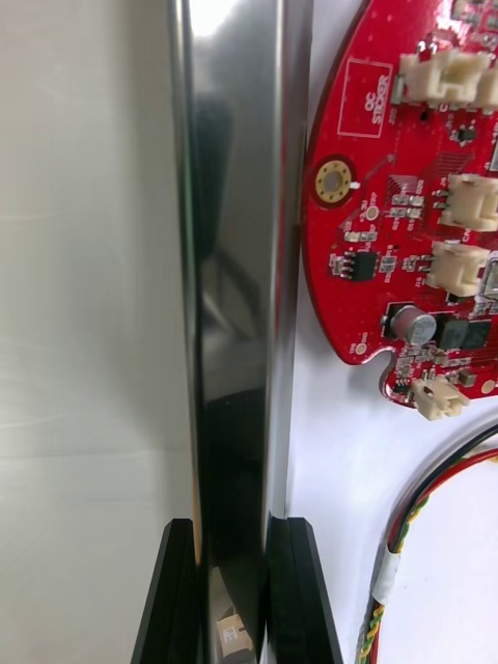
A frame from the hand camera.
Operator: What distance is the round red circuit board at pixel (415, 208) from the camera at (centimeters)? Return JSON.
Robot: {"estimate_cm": 9.7}
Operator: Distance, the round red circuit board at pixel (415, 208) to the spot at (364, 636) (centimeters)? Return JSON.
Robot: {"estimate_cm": 18.1}
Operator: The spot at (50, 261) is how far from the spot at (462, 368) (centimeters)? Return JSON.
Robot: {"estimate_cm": 11.2}
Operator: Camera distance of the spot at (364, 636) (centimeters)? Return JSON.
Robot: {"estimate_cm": 17.7}
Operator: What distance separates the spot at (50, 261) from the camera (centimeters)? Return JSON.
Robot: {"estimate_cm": 9.1}
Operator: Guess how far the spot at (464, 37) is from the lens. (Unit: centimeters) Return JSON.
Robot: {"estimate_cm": 8.3}
